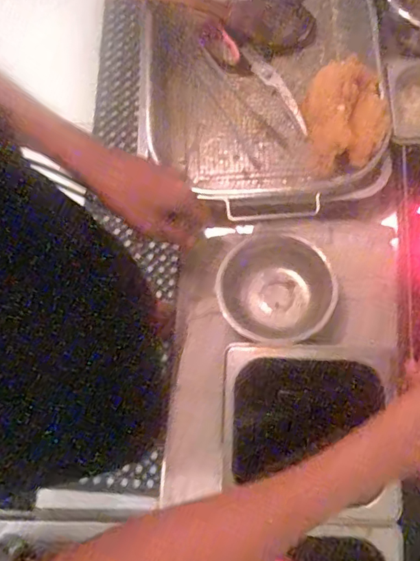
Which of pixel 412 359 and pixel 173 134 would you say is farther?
pixel 173 134

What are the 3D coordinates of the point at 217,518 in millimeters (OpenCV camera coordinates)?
(10, 242, 535)

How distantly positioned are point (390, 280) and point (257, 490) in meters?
0.28

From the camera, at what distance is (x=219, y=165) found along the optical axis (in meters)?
0.63

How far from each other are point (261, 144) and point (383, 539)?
46.1 cm

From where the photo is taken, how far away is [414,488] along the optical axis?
0.51 metres

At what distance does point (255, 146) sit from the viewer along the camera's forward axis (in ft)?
2.06

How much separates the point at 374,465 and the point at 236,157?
39.1cm

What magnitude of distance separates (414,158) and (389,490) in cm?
36.4

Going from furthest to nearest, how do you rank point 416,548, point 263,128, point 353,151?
point 263,128 → point 353,151 → point 416,548

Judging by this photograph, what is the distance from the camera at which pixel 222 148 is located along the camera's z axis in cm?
63.5

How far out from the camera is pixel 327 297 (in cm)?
57.1

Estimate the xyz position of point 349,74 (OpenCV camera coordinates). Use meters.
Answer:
(0.162, -0.240, 0.553)

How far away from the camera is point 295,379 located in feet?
1.85

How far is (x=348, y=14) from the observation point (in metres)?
0.61

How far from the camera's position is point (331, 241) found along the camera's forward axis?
0.61m

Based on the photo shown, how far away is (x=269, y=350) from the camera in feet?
1.88

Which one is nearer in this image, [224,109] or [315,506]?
[315,506]

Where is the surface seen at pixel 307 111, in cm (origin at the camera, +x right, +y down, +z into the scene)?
(12.2, -21.3, 60.5)

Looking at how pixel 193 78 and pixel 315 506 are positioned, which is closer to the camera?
pixel 315 506

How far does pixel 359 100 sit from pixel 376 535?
462 millimetres

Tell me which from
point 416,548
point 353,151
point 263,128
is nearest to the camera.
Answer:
point 416,548
